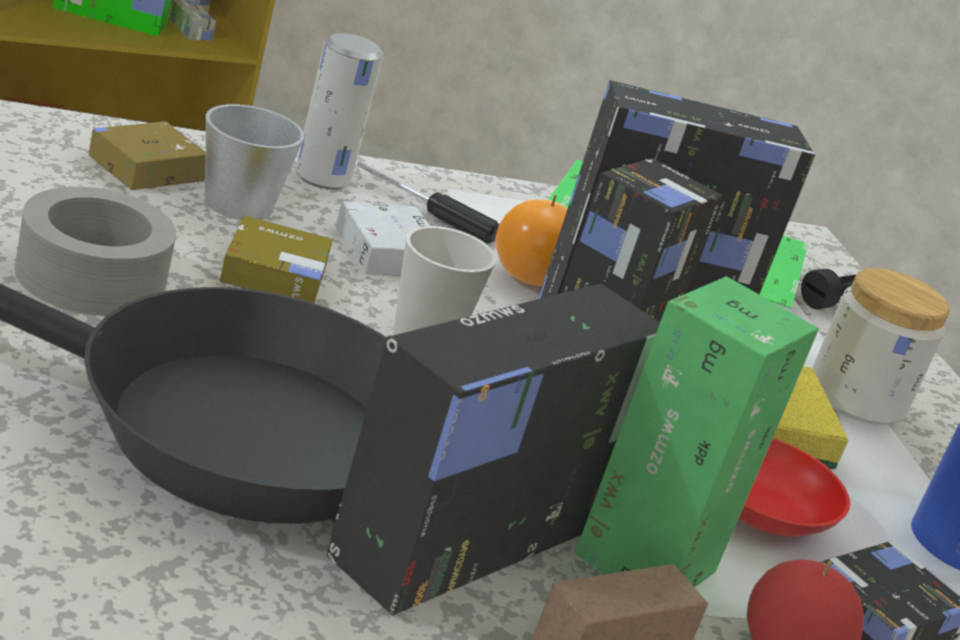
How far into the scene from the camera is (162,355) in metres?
1.09

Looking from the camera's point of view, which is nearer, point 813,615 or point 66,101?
point 813,615

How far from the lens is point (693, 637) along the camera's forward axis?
0.95m

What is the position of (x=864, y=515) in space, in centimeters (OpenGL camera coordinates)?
(28.9, -14.7, -117.5)

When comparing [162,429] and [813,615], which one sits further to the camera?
[162,429]

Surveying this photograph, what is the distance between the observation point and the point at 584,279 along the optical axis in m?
1.12

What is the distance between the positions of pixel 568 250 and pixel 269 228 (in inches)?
9.68

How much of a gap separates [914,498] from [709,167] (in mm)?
305

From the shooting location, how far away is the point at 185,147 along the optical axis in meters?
1.36

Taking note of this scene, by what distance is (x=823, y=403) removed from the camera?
49.29 inches

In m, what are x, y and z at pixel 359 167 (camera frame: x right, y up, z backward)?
(-0.115, 0.145, -1.491)

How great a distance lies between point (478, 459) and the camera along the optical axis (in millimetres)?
902

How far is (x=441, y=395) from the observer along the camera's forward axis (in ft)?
2.83

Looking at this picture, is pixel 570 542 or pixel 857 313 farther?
pixel 857 313

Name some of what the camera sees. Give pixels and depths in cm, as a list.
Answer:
- pan [226, 393]: 108.1 cm
- can [338, 110]: 138.7 cm

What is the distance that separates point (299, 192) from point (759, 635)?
63.4cm

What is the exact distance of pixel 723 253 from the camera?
1219 mm

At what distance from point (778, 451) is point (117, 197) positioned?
0.54 metres
